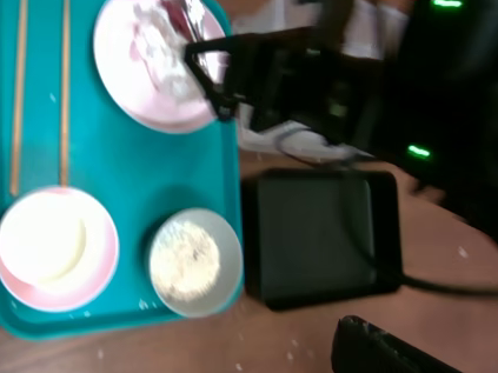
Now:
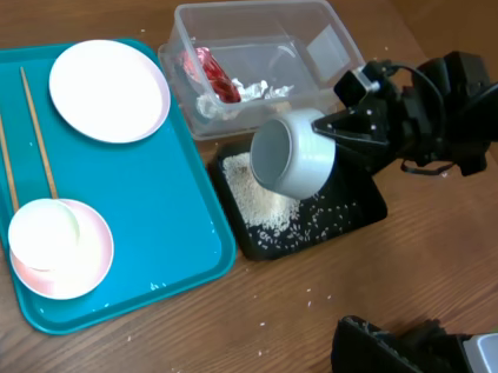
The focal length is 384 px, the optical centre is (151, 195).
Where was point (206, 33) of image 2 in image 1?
[297, 20]
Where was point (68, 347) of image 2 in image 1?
[32, 351]
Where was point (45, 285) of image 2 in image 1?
[24, 288]
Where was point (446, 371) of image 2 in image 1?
on the gripper
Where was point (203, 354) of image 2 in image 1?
out of view
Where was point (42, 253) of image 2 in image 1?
[35, 264]
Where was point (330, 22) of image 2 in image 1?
hidden
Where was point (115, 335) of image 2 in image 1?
[87, 349]
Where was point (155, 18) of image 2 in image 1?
out of view
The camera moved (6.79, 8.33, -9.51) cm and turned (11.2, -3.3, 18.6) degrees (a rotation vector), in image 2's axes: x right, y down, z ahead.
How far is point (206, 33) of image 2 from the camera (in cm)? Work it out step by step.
Same point in image 1: (297, 20)
Lens distortion: small
With the camera's turn undone = (297, 20) rotated by (-11.2, 3.3, -18.6) degrees = (262, 63)
Parallax in x = 262 − 206 = 56 px
Pixels from centre = 262 − 151 = 111 px
Depth = (focal length × move right − pixels from centre × move ahead) ÷ parallax = (384 × 6.79 − 111 × (-9.51)) ÷ 56 = (2607.36 − (-1055.61)) ÷ 56 = 3662.97 ÷ 56 = 65.4 cm
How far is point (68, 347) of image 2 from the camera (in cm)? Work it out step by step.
Same point in image 1: (32, 351)
Lens distortion: small
With the camera's turn undone = (32, 351) rotated by (-11.2, 3.3, -18.6) degrees = (117, 474)
Parallax in y = 474 − 347 = 127 px
Pixels from centre = 474 − 195 = 279 px
Depth = (focal length × move down − pixels from centre × move ahead) ÷ parallax = (384 × 8.33 − 279 × (-9.51)) ÷ 127 = (3198.72 − (-2653.29)) ÷ 127 = 5852.01 ÷ 127 = 46.1 cm
